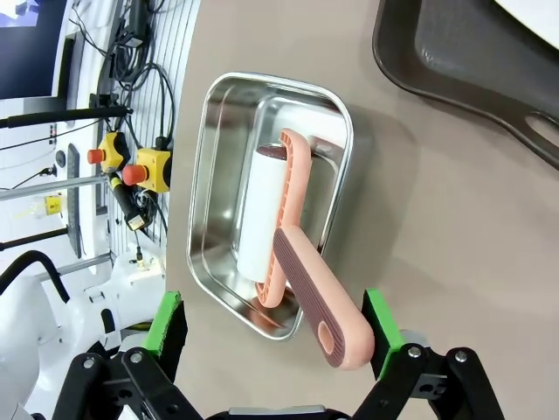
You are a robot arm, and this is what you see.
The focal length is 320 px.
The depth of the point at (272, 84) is 19.9 cm.
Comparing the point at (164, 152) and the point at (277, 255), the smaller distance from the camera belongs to the point at (277, 255).
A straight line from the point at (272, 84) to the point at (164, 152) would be 43.4 cm long.
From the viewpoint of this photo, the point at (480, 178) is 17.4 cm away.
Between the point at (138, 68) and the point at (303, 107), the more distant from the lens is the point at (138, 68).
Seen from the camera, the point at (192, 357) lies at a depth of 43.3 cm.
